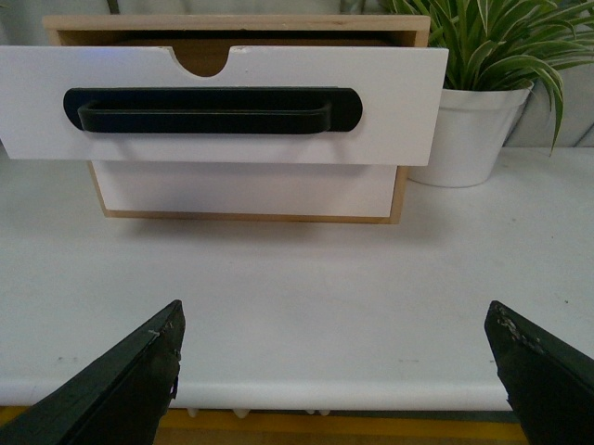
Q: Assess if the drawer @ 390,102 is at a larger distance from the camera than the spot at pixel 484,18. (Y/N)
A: N.
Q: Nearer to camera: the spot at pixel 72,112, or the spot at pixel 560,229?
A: spot at pixel 72,112
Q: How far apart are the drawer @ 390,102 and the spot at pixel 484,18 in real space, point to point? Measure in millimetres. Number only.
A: 156
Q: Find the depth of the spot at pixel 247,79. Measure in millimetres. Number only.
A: 246
